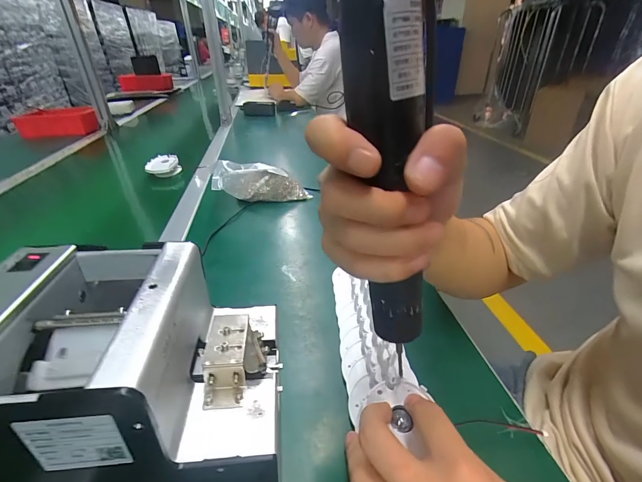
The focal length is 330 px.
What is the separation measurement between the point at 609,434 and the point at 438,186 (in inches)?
11.81

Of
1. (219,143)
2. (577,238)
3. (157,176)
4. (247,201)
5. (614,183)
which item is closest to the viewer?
(614,183)

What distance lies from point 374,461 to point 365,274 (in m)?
0.110

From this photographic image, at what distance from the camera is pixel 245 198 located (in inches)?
24.52

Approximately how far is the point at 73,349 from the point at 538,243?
0.380m

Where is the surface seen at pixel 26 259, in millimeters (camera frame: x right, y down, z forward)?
(-188, 12, 210)

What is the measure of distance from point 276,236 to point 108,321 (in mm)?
356

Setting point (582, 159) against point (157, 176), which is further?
point (157, 176)

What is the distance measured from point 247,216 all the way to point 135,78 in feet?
6.054

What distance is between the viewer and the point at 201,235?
657mm

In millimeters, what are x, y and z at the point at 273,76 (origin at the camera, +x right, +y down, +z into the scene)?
(-293, -1014, 2029)

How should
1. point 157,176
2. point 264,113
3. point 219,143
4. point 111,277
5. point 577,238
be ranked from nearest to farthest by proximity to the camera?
point 111,277, point 577,238, point 157,176, point 219,143, point 264,113

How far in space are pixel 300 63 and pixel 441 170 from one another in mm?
2401

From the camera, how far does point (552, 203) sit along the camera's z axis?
0.299m

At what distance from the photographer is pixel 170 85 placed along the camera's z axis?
78.46 inches

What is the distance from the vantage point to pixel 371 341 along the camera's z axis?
32.1 centimetres

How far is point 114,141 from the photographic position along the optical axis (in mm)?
1179

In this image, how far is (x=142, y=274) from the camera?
239mm

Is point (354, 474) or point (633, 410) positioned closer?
point (354, 474)

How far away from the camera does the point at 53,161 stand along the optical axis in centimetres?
89.0

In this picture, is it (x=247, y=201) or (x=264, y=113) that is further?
(x=264, y=113)

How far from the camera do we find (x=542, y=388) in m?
0.386

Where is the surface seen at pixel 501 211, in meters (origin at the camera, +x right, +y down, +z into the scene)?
(0.200, -0.033, 0.365)
